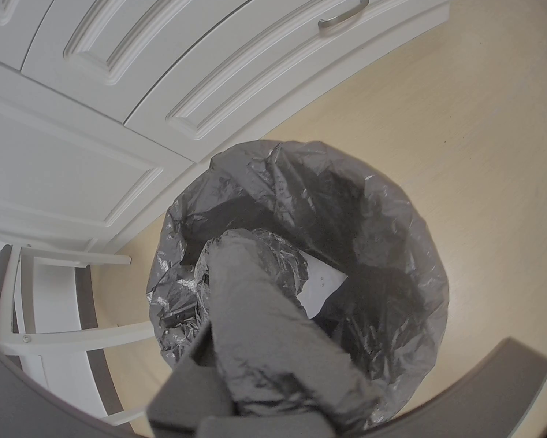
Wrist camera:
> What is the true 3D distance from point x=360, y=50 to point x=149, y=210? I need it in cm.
66.4
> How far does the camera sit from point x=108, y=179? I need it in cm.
30.1
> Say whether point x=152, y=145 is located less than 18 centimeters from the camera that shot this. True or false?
False.
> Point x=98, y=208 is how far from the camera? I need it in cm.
35.6
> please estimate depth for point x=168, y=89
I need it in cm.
21.4
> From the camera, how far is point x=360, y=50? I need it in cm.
28.6
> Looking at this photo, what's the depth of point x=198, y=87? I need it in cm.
23.6
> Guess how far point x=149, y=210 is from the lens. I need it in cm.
47.9
